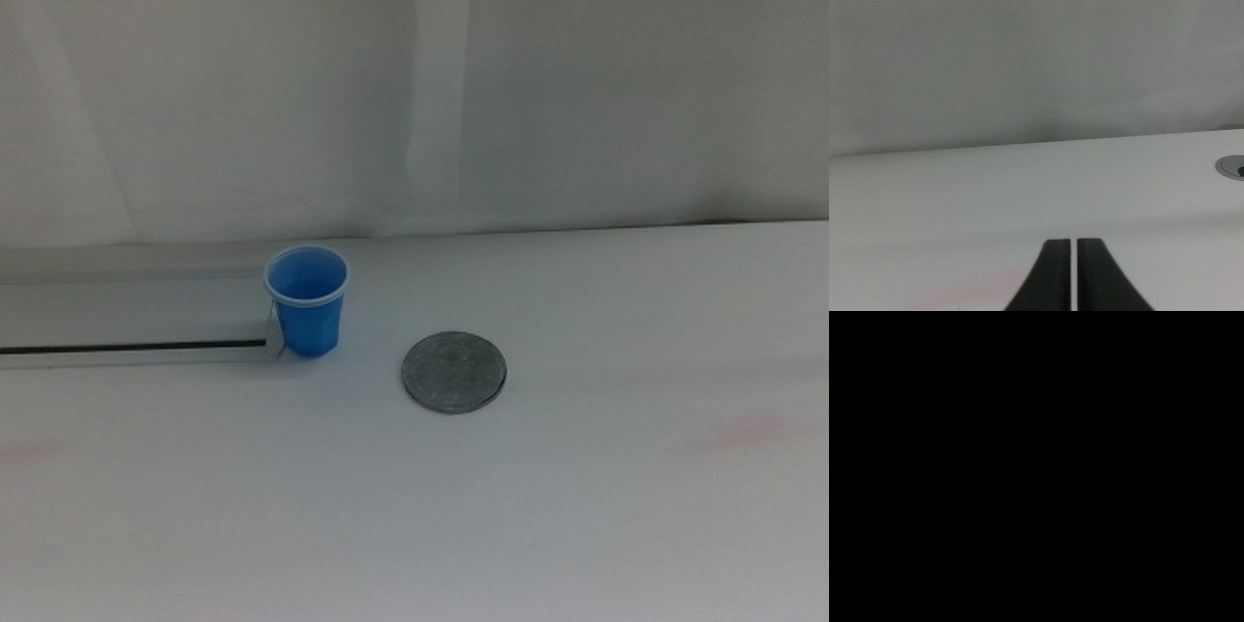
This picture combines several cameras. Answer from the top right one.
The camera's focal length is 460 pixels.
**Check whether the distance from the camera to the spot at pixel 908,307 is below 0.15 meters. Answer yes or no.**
no

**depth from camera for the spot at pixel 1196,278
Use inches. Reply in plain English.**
The camera is separated from the spot at pixel 1196,278 by 14.2 inches.

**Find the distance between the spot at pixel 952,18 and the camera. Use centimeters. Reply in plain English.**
The spot at pixel 952,18 appears at a camera distance of 54.6 centimeters.

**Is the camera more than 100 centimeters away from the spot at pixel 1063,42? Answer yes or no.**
no

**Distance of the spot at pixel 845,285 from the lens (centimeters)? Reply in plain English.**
Relative to the camera, the spot at pixel 845,285 sits at a depth of 38.7 centimeters.

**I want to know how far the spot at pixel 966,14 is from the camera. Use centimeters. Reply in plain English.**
Along the camera's viewing axis, the spot at pixel 966,14 is 54.5 centimeters out.

